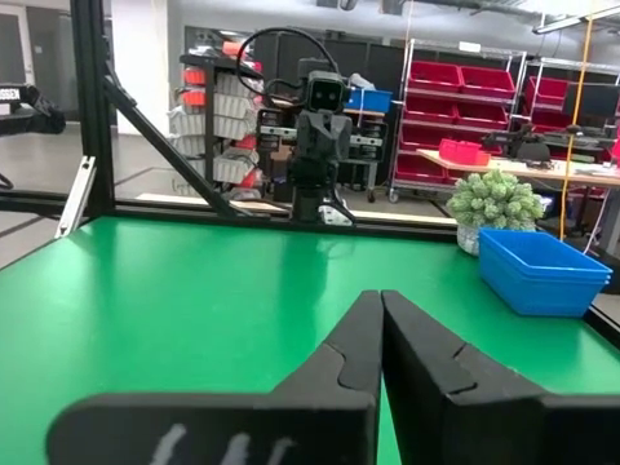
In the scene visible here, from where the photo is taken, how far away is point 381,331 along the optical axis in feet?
0.262

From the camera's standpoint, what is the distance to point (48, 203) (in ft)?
2.504

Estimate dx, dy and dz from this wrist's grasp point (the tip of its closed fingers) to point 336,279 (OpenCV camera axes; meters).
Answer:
(0.019, 0.045, 0.467)

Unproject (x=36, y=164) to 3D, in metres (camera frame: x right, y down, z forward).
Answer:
(-2.690, -0.670, 4.307)

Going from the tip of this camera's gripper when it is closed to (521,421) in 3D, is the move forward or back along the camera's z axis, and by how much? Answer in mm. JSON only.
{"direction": "back", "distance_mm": 70}

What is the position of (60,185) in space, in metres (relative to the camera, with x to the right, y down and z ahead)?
(-2.154, -0.407, 3.759)

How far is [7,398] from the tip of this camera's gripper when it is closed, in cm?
34.1

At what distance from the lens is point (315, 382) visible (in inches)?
2.37

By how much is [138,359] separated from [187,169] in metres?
0.418

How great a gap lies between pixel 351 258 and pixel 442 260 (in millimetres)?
155

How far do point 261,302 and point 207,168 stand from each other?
2463 mm

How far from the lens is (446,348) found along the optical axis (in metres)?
0.070

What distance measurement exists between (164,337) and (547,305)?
443 millimetres

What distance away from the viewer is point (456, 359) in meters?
0.066

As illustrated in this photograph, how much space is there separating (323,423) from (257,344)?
394 millimetres

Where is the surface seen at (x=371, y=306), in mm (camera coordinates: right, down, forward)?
(14, 16, 92)

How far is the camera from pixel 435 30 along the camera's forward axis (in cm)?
460.6

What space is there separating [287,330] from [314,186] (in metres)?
0.354

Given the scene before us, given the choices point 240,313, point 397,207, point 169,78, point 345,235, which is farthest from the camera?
point 169,78

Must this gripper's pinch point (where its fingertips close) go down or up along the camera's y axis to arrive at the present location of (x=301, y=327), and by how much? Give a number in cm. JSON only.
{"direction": "down", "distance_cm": 8.2}

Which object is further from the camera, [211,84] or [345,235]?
[211,84]

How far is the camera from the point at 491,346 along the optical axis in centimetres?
43.9

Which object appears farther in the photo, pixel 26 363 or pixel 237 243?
pixel 237 243

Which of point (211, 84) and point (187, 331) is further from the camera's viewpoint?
point (211, 84)

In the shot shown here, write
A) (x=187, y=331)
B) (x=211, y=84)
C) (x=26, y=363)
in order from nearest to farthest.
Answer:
(x=26, y=363) → (x=187, y=331) → (x=211, y=84)

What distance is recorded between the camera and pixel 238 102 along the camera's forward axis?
273.1cm

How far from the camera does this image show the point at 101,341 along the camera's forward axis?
39.9 cm
